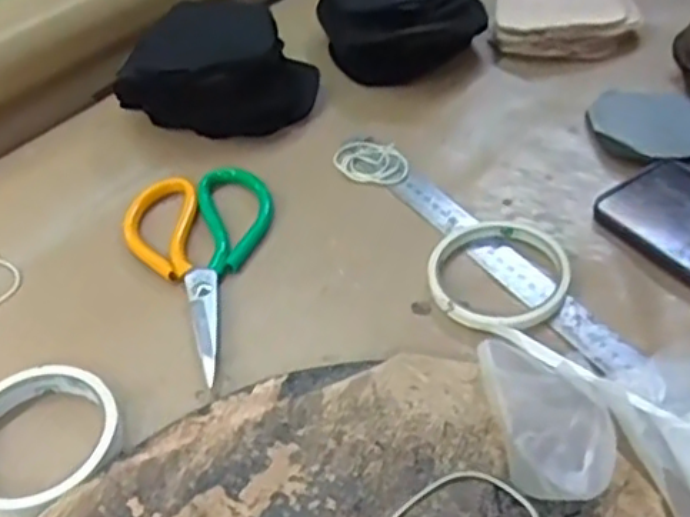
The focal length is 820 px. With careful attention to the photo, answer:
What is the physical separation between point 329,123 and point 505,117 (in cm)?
13.4

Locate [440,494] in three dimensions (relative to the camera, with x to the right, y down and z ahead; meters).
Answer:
(0.048, 0.117, 0.401)

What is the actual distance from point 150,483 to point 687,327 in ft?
1.052

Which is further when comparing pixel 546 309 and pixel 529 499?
pixel 546 309

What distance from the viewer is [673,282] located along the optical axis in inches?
19.39

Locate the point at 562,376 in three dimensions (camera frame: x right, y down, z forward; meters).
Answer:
(0.118, 0.064, 0.437)

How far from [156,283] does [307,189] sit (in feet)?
0.421

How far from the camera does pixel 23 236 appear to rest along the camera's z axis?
56.6 cm

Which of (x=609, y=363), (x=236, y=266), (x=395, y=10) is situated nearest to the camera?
(x=609, y=363)

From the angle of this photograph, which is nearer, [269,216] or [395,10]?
[269,216]

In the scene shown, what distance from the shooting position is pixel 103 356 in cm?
50.4

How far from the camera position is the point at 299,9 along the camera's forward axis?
0.653 metres

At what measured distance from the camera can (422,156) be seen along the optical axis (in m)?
0.587

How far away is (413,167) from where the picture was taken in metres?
0.583

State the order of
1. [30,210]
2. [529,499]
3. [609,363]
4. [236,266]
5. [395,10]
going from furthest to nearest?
[395,10] → [30,210] → [236,266] → [609,363] → [529,499]

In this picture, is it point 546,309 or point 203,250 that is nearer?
point 546,309

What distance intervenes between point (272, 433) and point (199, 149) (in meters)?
0.256

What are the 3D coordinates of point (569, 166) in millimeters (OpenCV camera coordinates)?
(161, -66, 585)

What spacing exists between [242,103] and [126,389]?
0.754 feet

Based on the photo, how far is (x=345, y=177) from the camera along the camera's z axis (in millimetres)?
590

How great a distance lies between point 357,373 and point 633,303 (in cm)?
18.2

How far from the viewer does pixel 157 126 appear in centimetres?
61.3

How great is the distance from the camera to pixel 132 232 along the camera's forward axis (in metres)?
0.545
